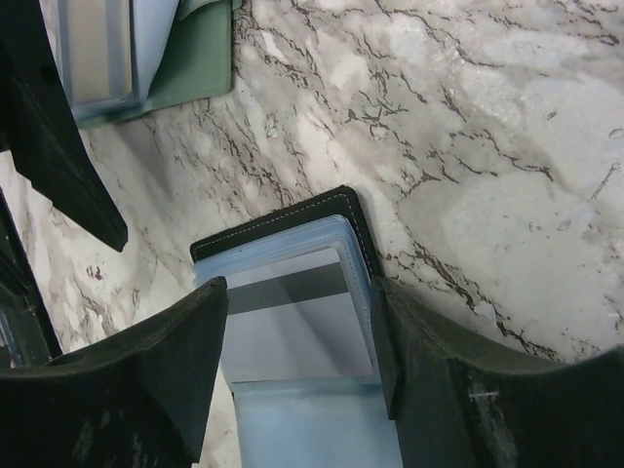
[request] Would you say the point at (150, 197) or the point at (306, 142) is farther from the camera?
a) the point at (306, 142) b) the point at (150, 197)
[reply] b)
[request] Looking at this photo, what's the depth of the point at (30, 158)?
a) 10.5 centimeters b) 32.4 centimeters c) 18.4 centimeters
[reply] c)
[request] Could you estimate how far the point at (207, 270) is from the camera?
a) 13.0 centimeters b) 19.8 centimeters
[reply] b)
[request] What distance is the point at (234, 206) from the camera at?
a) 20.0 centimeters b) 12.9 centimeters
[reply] a)
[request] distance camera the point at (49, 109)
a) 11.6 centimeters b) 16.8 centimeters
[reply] b)
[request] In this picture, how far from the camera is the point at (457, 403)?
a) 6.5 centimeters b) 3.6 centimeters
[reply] a)
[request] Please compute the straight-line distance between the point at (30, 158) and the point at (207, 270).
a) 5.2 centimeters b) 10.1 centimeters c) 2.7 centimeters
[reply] b)
